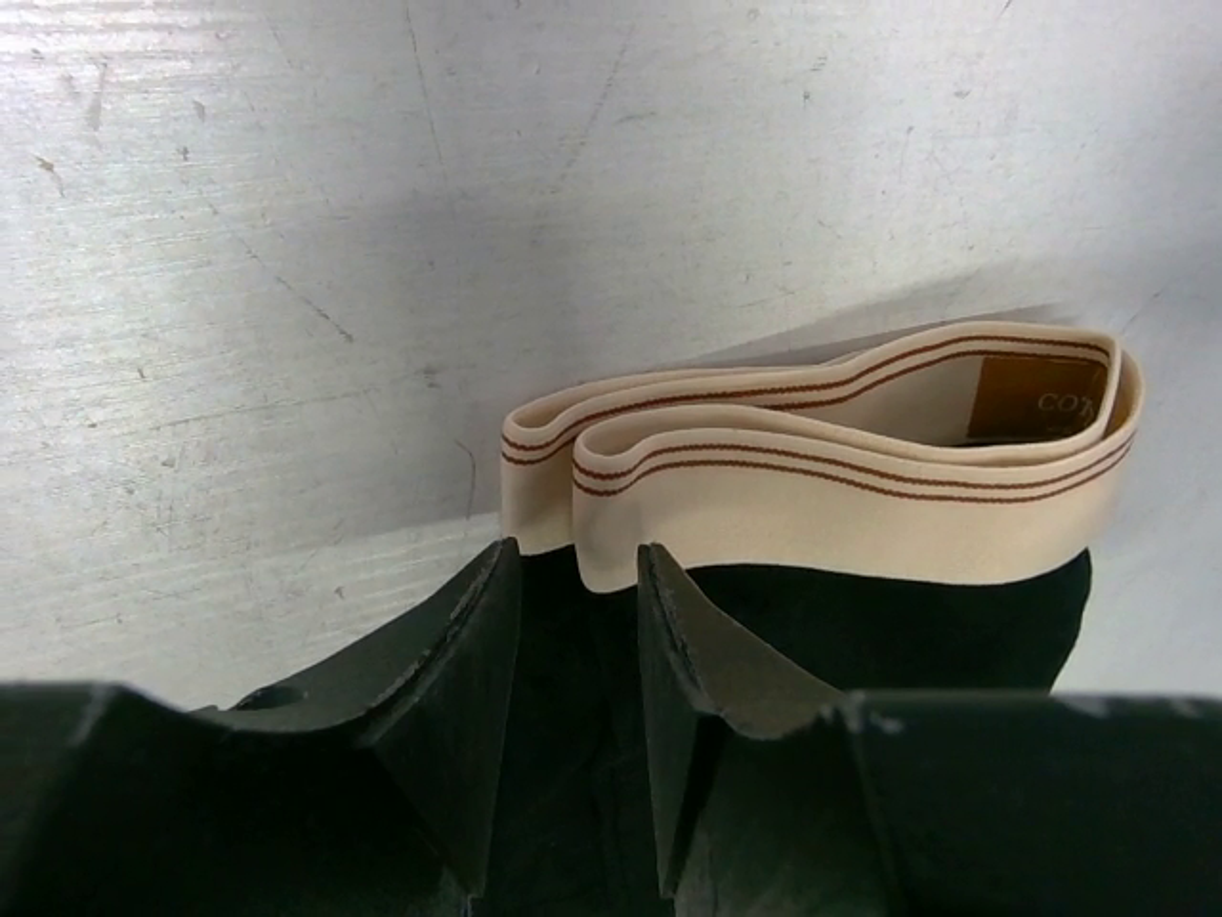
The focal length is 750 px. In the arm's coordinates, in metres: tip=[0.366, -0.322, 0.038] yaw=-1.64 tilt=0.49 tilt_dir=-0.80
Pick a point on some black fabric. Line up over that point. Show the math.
Black fabric: pixel (575, 822)
Where the gripper would land: (571, 533)
Error right in the picture ≈ 0.001 m
Error up in the picture ≈ -0.108 m
Picture right, in the arm's axes = (cos(yaw), sin(yaw)) = (cos(-1.64), sin(-1.64)) = (-0.069, -0.998)
Picture up, in the arm's axes = (-sin(yaw), cos(yaw)) = (0.998, -0.069)
Move = error right × picture right + error up × picture up = 0.001 × (-0.069, -0.998) + (-0.108) × (0.998, -0.069) = (-0.108, 0.006) m
New position = tip + move = (0.366, -0.322) + (-0.108, 0.006) = (0.258, -0.316) m
Distance to move = √((-0.108)² + 0.006²) = 0.108 m
Lined up before moving (within 0.02 m)? 0.108 ≥ 0.02, so no
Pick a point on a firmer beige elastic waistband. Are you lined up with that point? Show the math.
Firmer beige elastic waistband: pixel (951, 453)
Where the gripper would land: (571, 533)
Error right in the picture ≈ 0.068 m
Error up in the picture ≈ 0.022 m
Picture right, in the arm's axes = (cos(yaw), sin(yaw)) = (cos(-1.64), sin(-1.64)) = (-0.069, -0.998)
Picture up, in the arm's axes = (-sin(yaw), cos(yaw)) = (0.998, -0.069)
Move = error right × picture right + error up × picture up = 0.068 × (-0.069, -0.998) + 0.022 × (0.998, -0.069) = (0.017, -0.069) m
New position = tip + move = (0.366, -0.322) + (0.017, -0.069) = (0.383, -0.391) m
Distance to move = √(0.017² + (-0.069)²) = 0.071 m
Lined up (within 0.02 m)? 0.071 ≥ 0.02, so no
